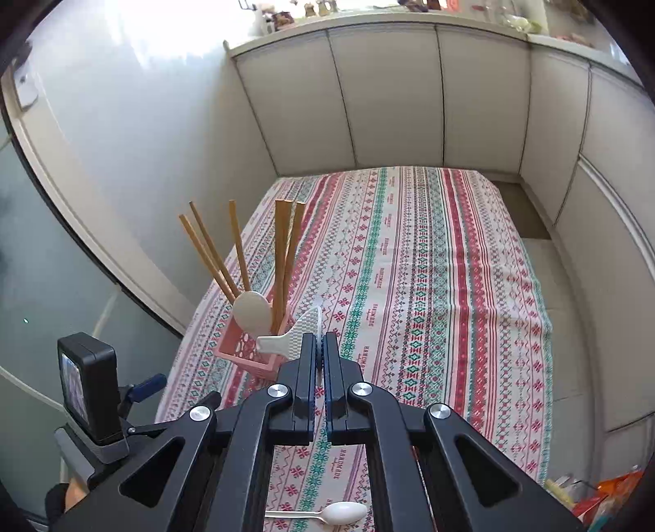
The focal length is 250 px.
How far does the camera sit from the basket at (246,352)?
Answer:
0.316 metres.
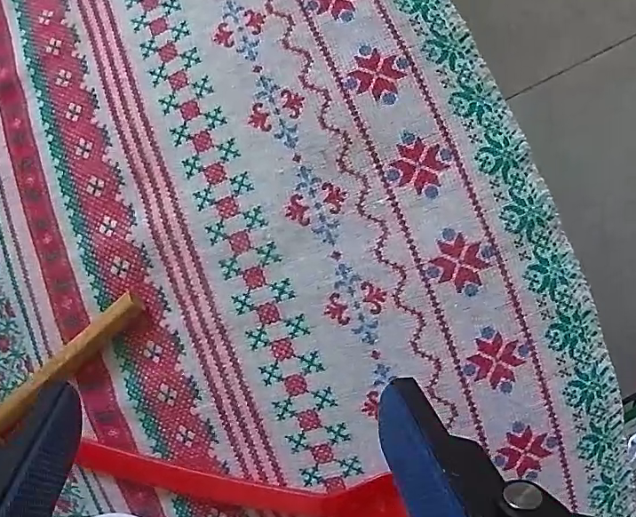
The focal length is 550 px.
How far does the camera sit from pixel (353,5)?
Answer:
0.152 metres.
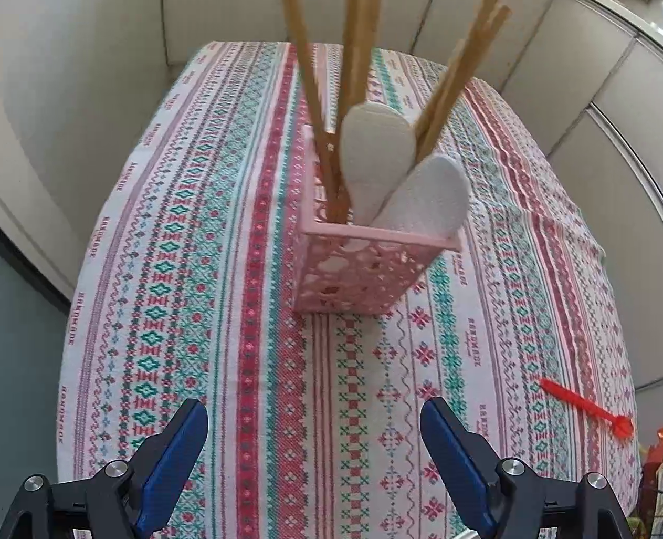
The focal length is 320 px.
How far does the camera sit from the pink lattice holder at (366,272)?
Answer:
0.174 metres.
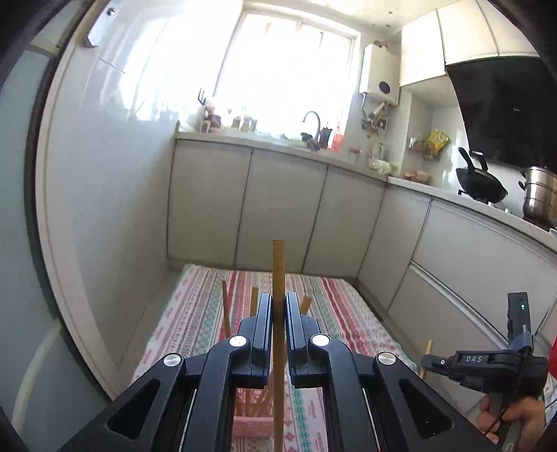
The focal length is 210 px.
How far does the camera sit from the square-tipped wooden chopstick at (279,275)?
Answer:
0.123 metres.
